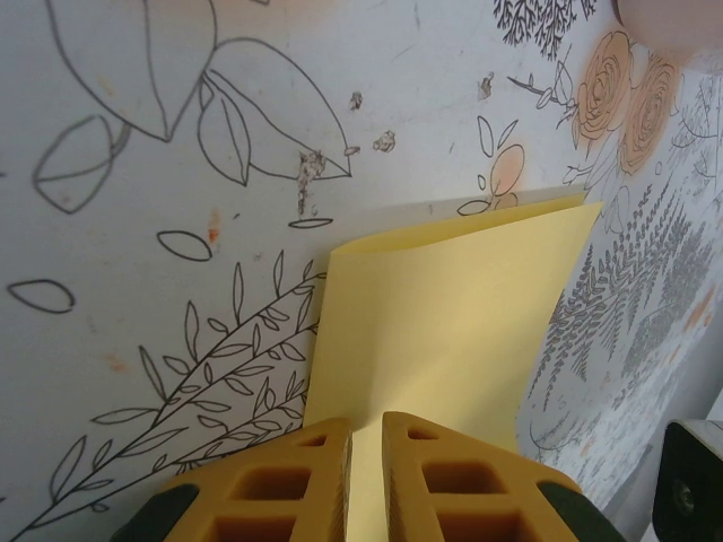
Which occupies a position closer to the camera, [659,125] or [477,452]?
[477,452]

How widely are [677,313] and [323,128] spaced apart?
0.363 metres

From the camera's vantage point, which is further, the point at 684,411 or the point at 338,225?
the point at 684,411

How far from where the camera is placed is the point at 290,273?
6.8 cm

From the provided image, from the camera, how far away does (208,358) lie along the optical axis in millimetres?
64

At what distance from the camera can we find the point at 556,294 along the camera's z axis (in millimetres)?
145

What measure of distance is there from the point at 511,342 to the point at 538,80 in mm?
76

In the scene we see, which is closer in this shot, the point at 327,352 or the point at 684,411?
the point at 327,352

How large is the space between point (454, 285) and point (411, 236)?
0.072 ft

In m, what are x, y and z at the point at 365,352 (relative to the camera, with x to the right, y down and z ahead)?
(0.002, 0.016, 0.087)

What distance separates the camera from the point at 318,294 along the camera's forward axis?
73 mm

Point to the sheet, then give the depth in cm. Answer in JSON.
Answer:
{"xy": [452, 305], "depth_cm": 10.2}

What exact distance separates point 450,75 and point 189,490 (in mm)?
76

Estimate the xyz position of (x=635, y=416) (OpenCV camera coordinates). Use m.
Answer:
(0.243, 0.127, 0.384)

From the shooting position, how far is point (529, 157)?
102mm

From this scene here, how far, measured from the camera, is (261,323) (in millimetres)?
68

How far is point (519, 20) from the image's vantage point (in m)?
0.081

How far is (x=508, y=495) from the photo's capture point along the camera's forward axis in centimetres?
6.1
